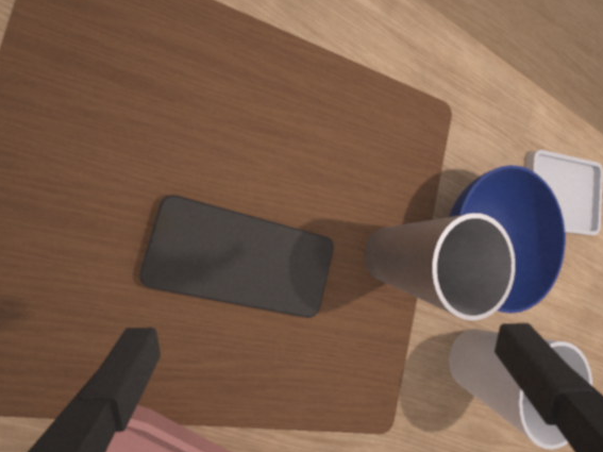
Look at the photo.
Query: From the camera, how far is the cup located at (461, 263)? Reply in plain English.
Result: 31.6 centimeters, roughly.
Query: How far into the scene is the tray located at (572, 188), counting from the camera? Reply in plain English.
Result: About 45.5 centimeters from the camera.
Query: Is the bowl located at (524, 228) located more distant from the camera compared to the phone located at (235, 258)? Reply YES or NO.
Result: YES
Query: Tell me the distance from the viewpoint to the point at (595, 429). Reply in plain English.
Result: Roughly 8.5 centimeters.
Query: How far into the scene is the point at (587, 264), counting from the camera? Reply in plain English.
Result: I'd say 47.0 centimeters.
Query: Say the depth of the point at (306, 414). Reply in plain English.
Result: It's 33.6 centimeters away.
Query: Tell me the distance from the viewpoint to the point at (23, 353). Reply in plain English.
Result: It's 26.1 centimeters away.
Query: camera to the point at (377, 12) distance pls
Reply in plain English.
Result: That's 35.9 centimeters.
